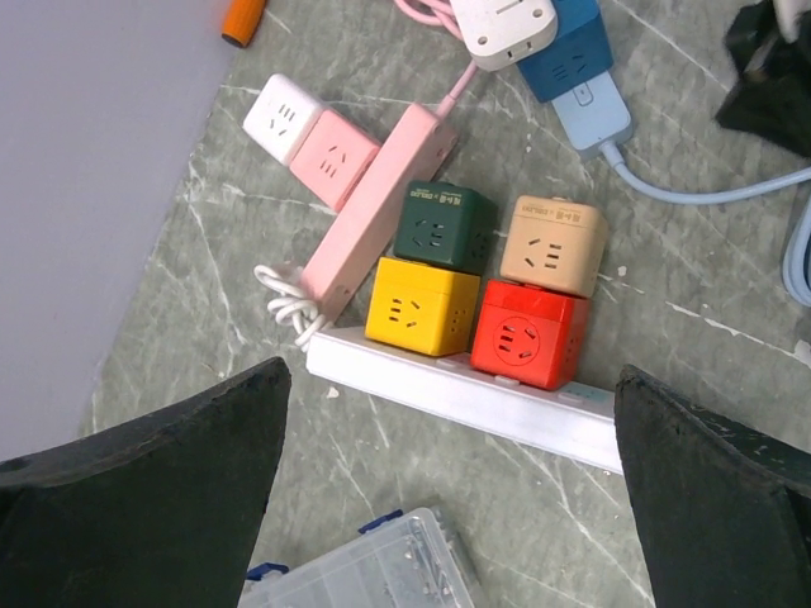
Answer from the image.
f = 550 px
Query: Sliding the blue cube socket straight sideways out of the frame, which way is the longer trip, left or right?
Result: left
Query: Suppose the blue cube socket was the goal and the gripper had been traveling to the right as the camera sees it. Has it overshot or stopped short?
Result: stopped short
